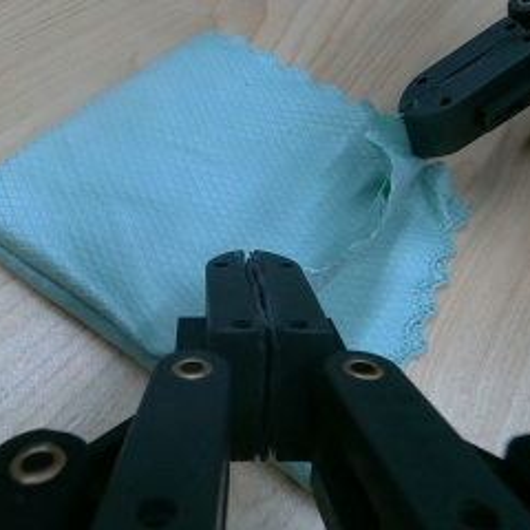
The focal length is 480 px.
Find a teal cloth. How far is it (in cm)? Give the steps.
Location: (221, 157)
Edge pixels: (85, 109), (423, 349)
Span in the image = √((423 − 85)² + (349 − 109)²) = 415 px
Real span ≈ 13.0 cm
Depth = focal length × real span ÷ span in the image = 480 × 13.0 ÷ 415 = 15.0 cm
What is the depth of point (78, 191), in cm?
12.9
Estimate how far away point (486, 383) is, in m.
0.136
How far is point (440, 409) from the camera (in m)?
0.130
